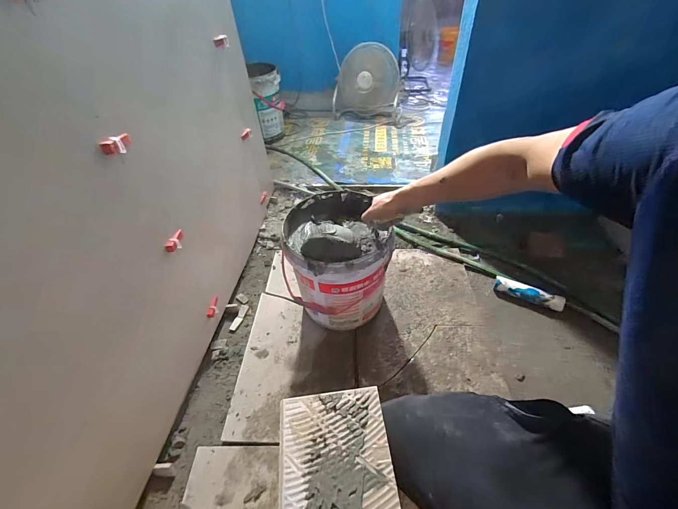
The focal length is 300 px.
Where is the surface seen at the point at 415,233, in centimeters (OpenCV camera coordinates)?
(33.0, -9.0, 129.0)

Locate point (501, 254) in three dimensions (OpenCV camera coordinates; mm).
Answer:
(650, -1, 1198)

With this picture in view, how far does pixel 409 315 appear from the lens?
1.01m

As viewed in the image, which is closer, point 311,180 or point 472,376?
point 472,376

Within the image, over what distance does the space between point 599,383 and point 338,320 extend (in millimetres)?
732

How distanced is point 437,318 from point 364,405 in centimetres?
59.6

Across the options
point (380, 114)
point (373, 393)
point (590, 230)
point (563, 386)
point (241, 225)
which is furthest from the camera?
point (380, 114)

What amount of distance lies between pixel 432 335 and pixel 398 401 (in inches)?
18.88

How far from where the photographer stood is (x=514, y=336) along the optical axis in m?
0.95

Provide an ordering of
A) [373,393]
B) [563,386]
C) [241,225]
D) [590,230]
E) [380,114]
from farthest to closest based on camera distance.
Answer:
1. [380,114]
2. [241,225]
3. [590,230]
4. [563,386]
5. [373,393]

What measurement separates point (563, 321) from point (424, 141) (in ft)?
4.03

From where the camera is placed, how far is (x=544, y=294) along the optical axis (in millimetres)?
1001

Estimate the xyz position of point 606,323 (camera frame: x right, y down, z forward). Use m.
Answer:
(0.858, 0.221, 0.960)

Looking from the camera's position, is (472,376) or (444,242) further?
(444,242)

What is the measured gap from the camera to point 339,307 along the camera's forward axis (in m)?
0.88

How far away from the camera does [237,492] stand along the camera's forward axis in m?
0.70

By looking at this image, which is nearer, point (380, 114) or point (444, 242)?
point (444, 242)

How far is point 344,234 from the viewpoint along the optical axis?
725 millimetres

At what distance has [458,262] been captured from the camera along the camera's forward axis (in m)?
1.17

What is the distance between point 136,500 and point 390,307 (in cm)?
82.5

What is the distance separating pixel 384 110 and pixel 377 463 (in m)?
2.16

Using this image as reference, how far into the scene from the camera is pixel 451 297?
106.3cm

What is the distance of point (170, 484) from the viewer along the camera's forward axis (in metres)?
0.72
